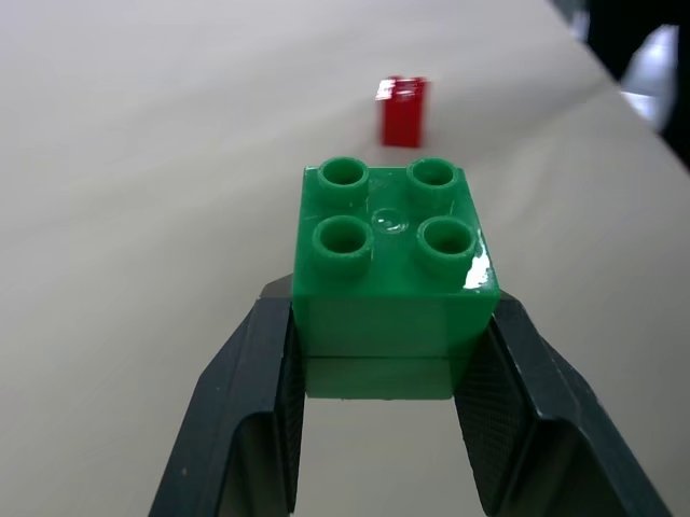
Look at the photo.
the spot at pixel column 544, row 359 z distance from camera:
6.5 cm.
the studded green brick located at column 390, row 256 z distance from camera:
7.3 cm.
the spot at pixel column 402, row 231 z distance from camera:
7.7 cm.
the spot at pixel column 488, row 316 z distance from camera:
7.1 cm.
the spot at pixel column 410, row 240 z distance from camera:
7.5 cm.
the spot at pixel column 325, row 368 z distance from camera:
8.3 cm.
